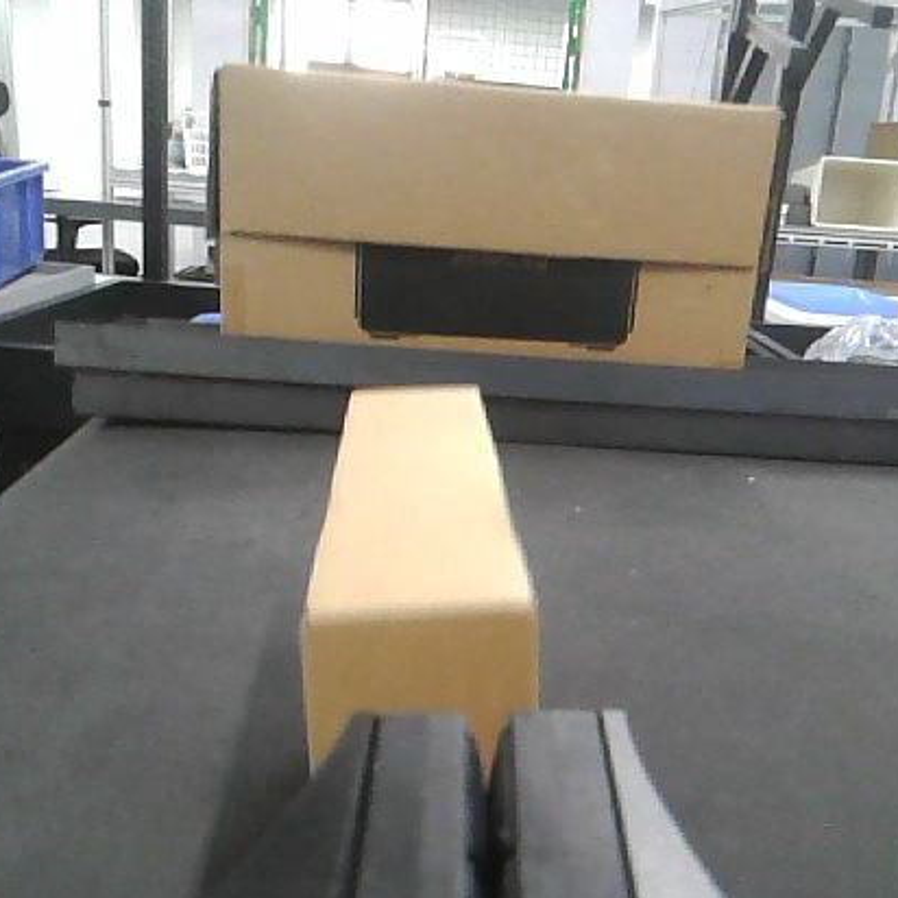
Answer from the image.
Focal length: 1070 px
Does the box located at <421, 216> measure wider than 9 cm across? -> Yep
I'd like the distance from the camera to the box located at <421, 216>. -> 91.9 cm
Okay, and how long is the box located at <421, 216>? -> 46.5 cm
